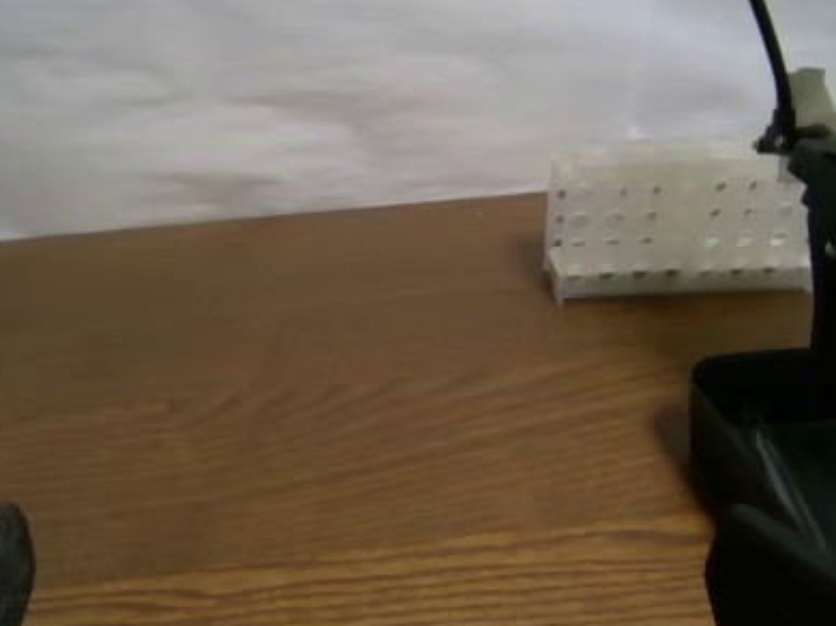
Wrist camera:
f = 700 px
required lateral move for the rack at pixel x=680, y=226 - right
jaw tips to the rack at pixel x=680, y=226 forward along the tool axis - 38 cm
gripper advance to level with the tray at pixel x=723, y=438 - 18 cm
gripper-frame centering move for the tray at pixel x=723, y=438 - right: 14 cm, then down: 12 cm
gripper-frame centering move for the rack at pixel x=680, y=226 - right: 19 cm, then down: 10 cm
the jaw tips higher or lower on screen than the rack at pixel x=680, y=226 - lower
